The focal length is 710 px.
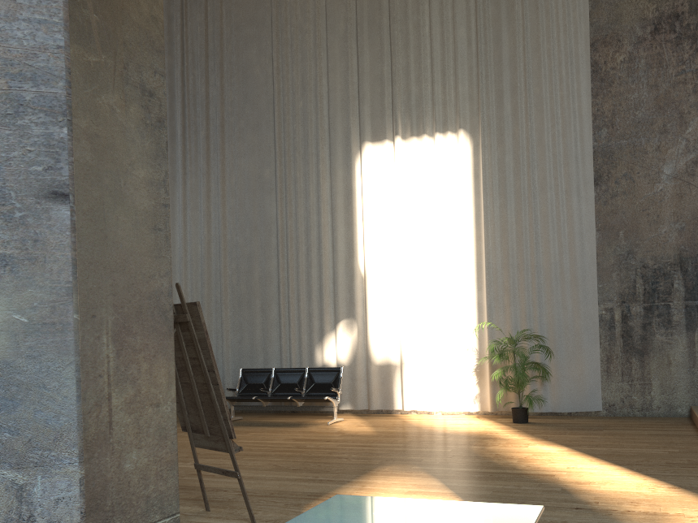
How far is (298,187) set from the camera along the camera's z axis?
12.3m

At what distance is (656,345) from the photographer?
1010cm

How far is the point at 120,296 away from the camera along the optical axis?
13.1 feet

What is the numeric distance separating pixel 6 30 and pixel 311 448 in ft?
20.5

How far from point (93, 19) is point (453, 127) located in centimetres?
802

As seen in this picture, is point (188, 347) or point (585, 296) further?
point (585, 296)

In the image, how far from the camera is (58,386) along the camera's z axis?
256 centimetres

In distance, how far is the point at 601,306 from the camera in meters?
10.4

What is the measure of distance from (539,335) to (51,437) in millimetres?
8120

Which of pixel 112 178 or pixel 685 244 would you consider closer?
pixel 112 178

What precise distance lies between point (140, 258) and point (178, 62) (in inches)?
395

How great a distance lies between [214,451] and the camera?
8088 mm

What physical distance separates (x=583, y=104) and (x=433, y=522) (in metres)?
9.22

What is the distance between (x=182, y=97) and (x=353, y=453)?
815 centimetres

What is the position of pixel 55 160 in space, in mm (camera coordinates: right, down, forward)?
(-1055, -359, 2652)

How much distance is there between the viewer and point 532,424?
31.6ft

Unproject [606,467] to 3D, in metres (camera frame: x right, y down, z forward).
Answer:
(2.38, 1.90, 6.39)

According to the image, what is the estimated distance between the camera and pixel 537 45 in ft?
36.1

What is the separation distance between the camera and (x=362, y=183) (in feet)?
38.8

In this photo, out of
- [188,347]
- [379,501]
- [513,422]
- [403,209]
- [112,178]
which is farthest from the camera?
[403,209]

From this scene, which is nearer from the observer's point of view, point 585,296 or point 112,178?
point 112,178

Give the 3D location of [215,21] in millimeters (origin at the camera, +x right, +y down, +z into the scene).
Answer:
(-2334, -4177, 13166)

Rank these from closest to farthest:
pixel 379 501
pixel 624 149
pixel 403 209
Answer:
pixel 379 501 → pixel 624 149 → pixel 403 209
